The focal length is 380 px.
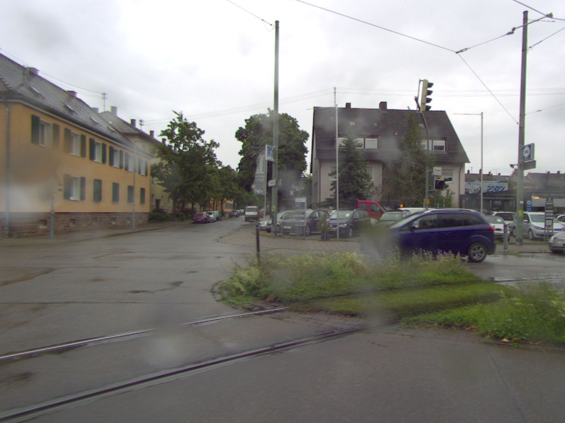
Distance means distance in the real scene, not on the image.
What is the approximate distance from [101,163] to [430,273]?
89.7ft

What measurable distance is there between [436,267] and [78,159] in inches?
970

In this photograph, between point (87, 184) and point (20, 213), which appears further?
point (87, 184)

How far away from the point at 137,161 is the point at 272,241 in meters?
23.1

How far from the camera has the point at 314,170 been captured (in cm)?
4408

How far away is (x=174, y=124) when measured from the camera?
47023 millimetres

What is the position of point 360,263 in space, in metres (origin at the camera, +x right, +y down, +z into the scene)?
(1.69, 1.09, 8.12)

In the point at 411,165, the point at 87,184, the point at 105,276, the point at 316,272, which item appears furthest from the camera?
the point at 411,165

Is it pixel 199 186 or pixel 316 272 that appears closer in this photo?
pixel 316 272

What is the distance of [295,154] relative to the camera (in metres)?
38.5

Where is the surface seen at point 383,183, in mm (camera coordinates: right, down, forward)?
(10077, -2670, 37353)

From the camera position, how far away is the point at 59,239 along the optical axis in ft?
67.0

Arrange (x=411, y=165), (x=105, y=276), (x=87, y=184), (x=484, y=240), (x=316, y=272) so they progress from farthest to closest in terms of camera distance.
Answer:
1. (x=411, y=165)
2. (x=87, y=184)
3. (x=484, y=240)
4. (x=105, y=276)
5. (x=316, y=272)

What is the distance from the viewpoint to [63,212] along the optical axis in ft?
80.7

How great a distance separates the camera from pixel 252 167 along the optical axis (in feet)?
127

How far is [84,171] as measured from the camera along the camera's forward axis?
26927mm

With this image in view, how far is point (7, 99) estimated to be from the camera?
19.9 metres

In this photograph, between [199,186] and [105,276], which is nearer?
[105,276]

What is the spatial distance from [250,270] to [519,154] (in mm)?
18155

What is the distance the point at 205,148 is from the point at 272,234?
26.3m

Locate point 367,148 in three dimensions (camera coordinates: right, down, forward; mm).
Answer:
(9151, -6516, 40200)

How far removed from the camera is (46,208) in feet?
74.2

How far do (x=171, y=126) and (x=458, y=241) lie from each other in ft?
135
